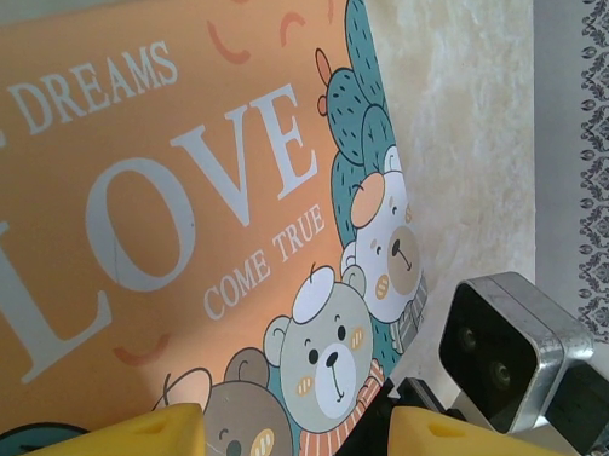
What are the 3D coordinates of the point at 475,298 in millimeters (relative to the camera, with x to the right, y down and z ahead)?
(59, 24, 165)

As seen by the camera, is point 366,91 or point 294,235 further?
point 366,91

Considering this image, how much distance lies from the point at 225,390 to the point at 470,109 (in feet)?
1.203

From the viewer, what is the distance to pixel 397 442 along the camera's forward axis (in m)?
0.085

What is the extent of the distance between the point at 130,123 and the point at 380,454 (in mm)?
176

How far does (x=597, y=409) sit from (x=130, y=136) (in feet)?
0.486

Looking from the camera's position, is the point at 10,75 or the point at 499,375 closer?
the point at 10,75

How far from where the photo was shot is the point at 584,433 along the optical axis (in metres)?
0.145

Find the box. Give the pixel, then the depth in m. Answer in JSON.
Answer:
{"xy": [131, 228], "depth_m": 0.087}

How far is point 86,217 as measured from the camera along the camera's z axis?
8.0cm

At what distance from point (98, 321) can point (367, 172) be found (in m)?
0.093

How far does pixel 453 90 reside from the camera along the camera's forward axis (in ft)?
1.245

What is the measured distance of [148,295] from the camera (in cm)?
9.0

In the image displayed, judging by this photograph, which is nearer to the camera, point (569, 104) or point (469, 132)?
point (469, 132)

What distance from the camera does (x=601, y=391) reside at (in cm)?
13.9

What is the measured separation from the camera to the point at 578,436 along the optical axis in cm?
14.6

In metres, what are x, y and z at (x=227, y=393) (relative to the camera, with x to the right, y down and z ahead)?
(-0.018, 0.038, 0.106)

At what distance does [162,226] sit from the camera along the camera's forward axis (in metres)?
0.092
